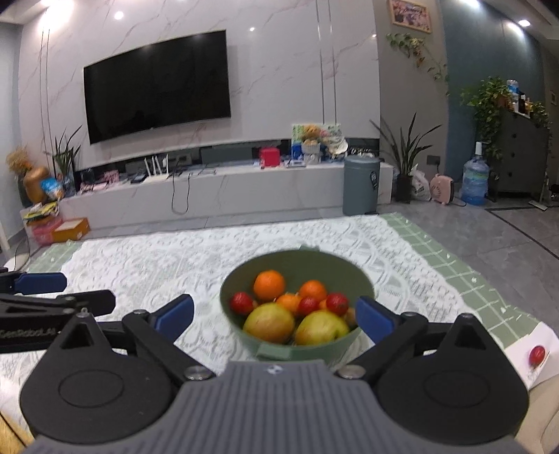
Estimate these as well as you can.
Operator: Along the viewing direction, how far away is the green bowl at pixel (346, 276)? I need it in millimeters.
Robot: 377 millimeters
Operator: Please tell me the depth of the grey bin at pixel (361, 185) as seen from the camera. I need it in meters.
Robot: 1.65 meters
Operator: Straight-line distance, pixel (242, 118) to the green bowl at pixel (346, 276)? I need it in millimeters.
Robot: 1794 millimeters
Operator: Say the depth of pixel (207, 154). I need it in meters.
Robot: 2.00 meters
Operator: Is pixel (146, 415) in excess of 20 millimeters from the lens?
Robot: Yes
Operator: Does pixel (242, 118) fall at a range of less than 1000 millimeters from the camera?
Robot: No
